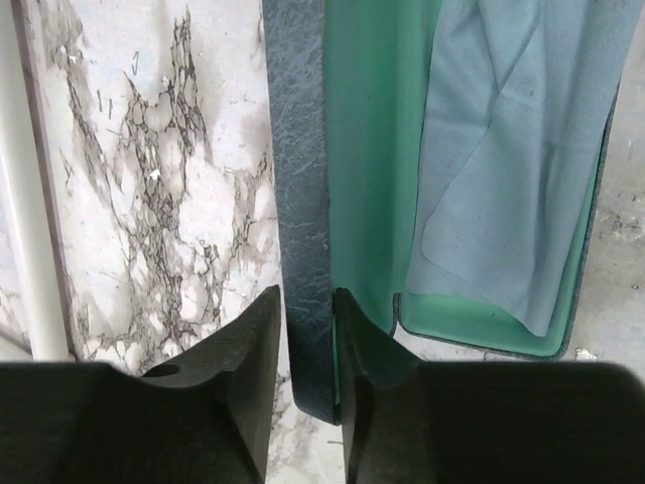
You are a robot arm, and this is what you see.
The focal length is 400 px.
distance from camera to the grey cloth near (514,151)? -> 14.1 centimetres
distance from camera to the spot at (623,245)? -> 14.5 centimetres
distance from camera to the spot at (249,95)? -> 19.3 centimetres
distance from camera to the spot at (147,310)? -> 28.7 centimetres
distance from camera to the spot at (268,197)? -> 20.8 centimetres
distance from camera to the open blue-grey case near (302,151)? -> 9.7 centimetres
